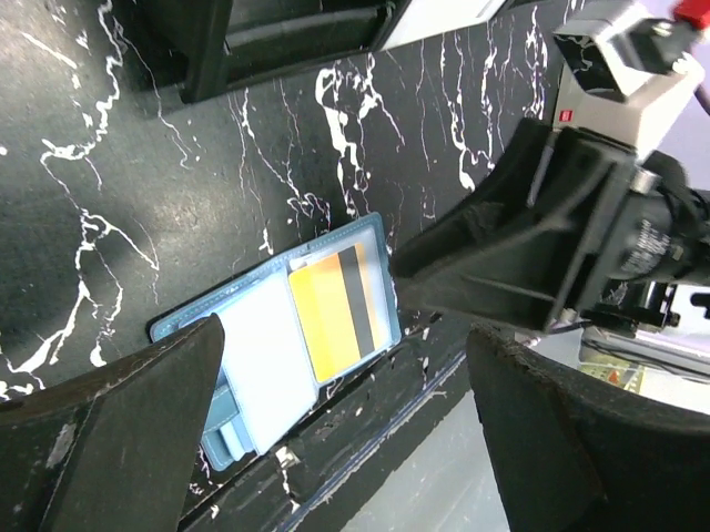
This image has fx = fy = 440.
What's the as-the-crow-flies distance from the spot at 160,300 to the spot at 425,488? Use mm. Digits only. 374
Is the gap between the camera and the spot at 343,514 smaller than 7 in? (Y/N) N.
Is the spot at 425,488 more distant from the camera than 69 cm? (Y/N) N.
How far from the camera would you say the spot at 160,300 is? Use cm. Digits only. 20.9
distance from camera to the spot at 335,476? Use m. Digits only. 0.342
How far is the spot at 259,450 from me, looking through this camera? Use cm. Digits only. 24.7
